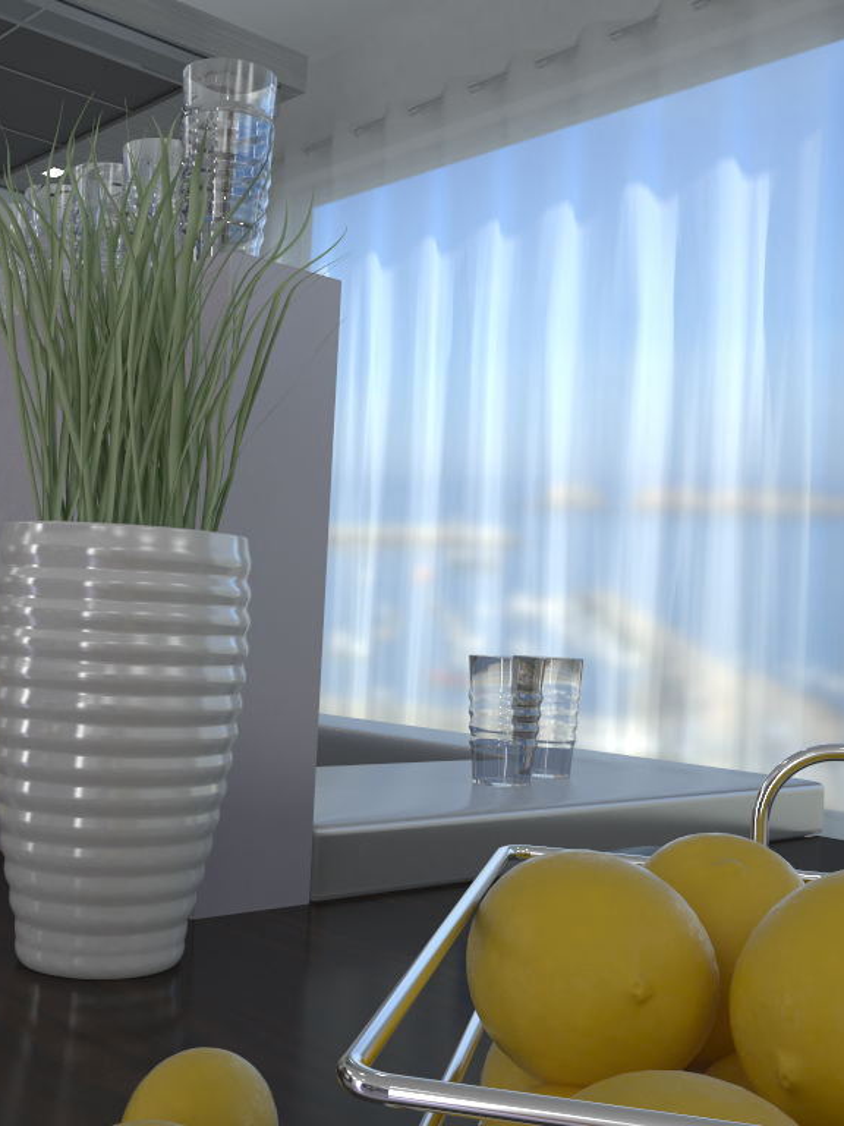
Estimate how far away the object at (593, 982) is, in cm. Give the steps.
Edge pixels: (467, 973), (719, 973)
Real size ~ 5.5 cm
Apparent size = 719 - 467 = 252 px
Focal length ~ 1300 px
Distance from the camera = focal length * real size / apparent size = 1300 * 5.5 / 252 = 28.4 cm
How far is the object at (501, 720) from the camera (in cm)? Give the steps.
Edge pixels: (506, 656), (503, 786)
Real size ~ 12.1 cm
Apparent size = sqrt((506 - 503)**2 + (786 - 656)**2) = 130 px
Distance from the camera = focal length * real size / apparent size = 1300 * 12.1 / 130 = 121.0 cm
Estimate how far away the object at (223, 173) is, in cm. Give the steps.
Edge pixels: (235, 109), (225, 243)
Real size ~ 10.1 cm
Apparent size = sqrt((235 - 225)**2 + (243 - 109)**2) = 134 px
Distance from the camera = focal length * real size / apparent size = 1300 * 10.1 / 134 = 98.0 cm
